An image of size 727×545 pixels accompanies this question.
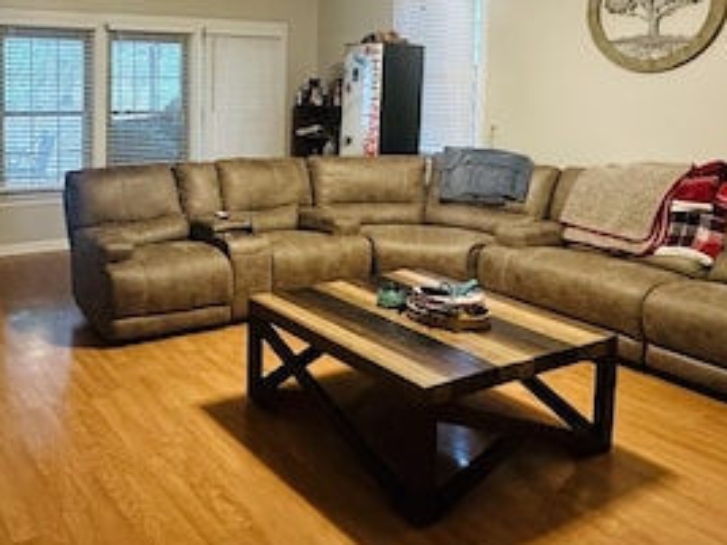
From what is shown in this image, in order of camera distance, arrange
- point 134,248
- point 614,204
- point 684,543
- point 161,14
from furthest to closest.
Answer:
point 161,14 > point 614,204 > point 134,248 > point 684,543

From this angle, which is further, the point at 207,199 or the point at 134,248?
the point at 207,199

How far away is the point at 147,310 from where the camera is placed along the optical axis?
3.81 metres

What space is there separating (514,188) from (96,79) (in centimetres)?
340

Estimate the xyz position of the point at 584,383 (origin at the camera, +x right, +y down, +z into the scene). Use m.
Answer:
(0.97, 0.47, 3.91)

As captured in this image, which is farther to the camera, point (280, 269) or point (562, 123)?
point (562, 123)

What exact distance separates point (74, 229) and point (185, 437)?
71.4 inches

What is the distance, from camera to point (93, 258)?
150 inches

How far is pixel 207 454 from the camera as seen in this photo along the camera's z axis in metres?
2.85

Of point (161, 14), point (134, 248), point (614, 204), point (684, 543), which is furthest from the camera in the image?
point (161, 14)

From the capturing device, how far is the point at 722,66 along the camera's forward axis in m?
4.46

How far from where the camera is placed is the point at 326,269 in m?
4.57

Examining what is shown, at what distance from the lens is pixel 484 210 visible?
5.31m

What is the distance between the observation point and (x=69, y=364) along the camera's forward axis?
11.4 ft

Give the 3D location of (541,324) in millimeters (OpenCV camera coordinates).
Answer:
(657, 167, 3202)

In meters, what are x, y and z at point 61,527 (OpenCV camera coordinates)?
(-1.00, 0.82, 2.30)

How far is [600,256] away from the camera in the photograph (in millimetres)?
4511

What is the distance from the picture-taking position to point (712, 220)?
4.48 metres

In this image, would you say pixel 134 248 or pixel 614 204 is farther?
pixel 614 204

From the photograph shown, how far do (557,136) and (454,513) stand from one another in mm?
3297

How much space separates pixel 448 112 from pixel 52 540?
453 centimetres

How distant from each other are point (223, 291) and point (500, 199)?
2.18m

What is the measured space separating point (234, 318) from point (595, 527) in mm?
2173
